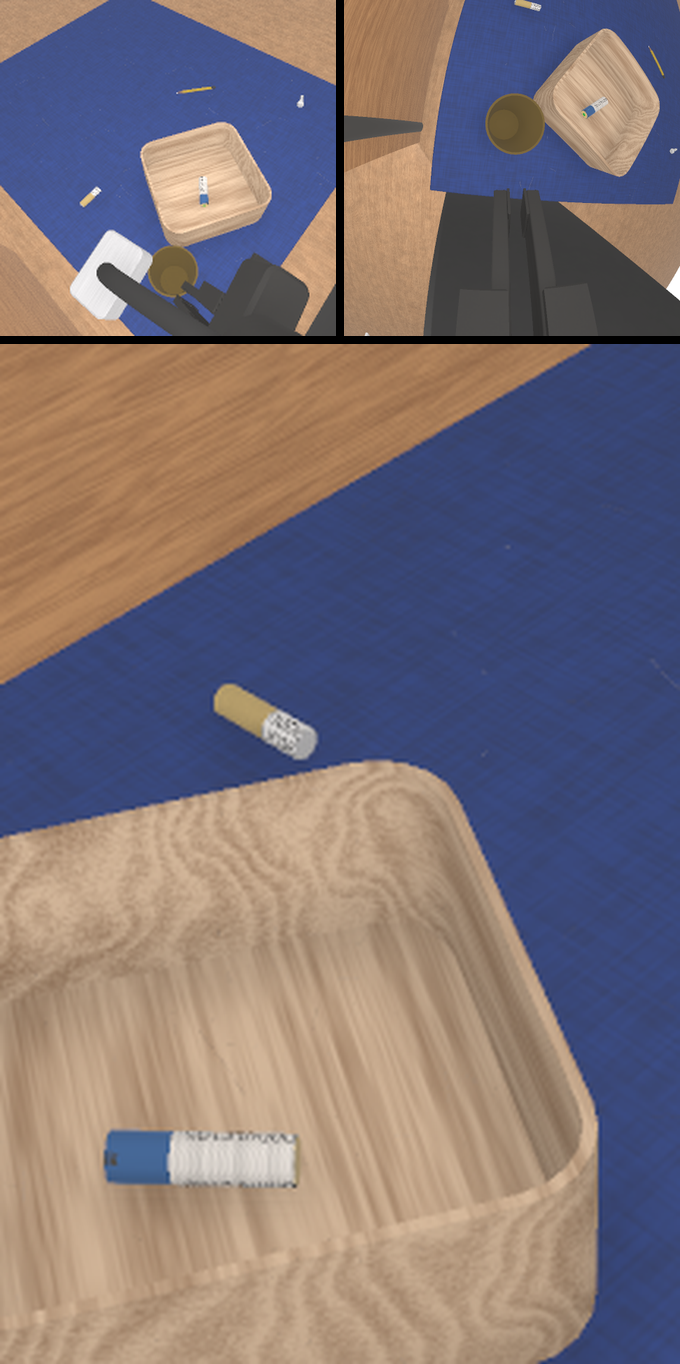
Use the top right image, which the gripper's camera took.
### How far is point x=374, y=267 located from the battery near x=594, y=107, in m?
1.842 m

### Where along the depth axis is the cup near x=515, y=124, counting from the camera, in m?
0.324 m

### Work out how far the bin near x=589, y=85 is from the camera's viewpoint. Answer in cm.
34.6 cm

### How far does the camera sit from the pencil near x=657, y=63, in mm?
386 mm

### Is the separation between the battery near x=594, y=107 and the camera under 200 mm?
no

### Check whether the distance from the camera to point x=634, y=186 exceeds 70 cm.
no

